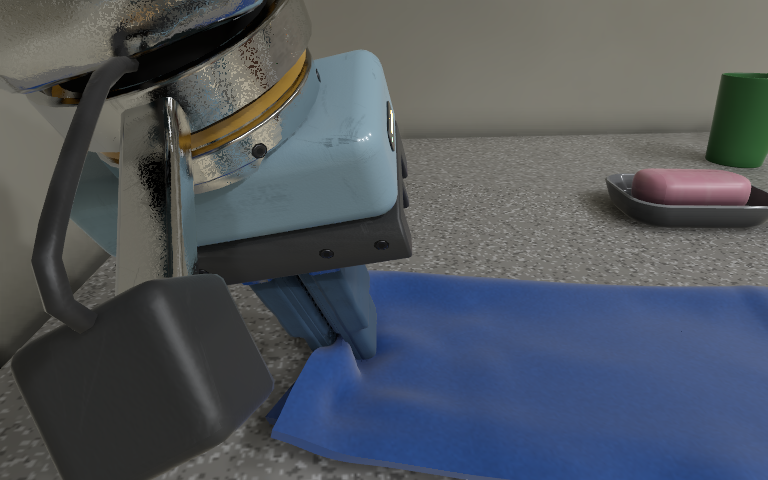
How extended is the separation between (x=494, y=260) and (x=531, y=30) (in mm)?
453

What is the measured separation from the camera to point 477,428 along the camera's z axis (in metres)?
0.178

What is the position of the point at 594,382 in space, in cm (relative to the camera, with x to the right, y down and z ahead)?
(9.3, 6.3, 20.4)

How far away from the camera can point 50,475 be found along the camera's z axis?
0.172 m

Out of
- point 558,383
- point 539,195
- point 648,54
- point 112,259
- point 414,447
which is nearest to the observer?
point 414,447

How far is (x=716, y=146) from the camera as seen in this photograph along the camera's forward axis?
1.805ft

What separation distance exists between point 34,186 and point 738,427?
375 mm

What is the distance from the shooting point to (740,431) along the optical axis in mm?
179

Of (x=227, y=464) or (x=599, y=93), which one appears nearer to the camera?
(x=227, y=464)

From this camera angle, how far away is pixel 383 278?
26.9 cm

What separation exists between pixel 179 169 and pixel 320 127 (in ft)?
0.137

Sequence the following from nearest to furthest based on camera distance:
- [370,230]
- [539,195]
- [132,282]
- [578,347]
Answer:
[132,282] → [370,230] → [578,347] → [539,195]

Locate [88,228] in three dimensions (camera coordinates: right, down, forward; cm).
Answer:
(-8.6, -0.3, 13.4)

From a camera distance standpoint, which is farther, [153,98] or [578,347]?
[578,347]

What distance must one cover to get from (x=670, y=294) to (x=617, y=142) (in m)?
0.464

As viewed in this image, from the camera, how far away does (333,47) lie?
624 millimetres

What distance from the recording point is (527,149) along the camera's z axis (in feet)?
2.043

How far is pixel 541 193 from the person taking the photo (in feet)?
1.509

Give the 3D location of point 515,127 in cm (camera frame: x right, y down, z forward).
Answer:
(19.9, -17.0, 69.5)

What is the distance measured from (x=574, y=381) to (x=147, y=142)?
193 mm

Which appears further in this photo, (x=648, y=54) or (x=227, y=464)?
(x=648, y=54)

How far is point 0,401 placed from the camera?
206 mm

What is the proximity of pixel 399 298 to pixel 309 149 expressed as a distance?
16.0 centimetres
